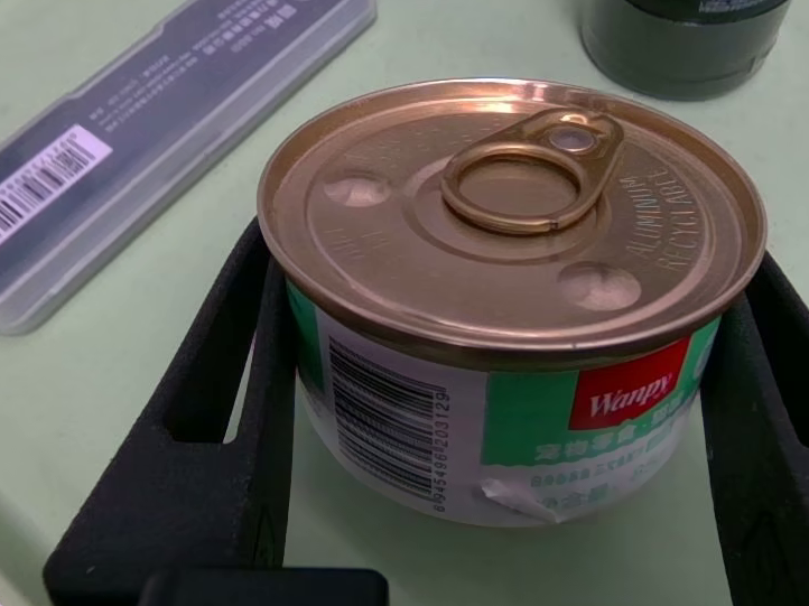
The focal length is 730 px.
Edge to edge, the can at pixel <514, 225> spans 2.6 in.
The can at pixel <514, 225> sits 3.8 in from the camera.
